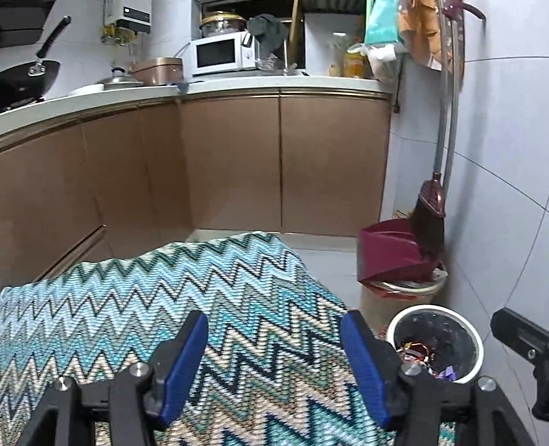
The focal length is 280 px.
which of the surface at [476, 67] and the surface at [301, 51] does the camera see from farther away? The surface at [301, 51]
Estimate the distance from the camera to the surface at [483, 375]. 44.3 centimeters
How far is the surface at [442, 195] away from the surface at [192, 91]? 102.4 centimeters
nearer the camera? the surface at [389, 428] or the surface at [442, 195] The surface at [389, 428]
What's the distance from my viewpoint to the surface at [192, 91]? 106.1 centimeters
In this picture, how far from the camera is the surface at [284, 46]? 127.7 centimeters
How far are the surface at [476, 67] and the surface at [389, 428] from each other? 84.7 centimeters
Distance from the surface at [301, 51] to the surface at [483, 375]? 169.4 centimeters
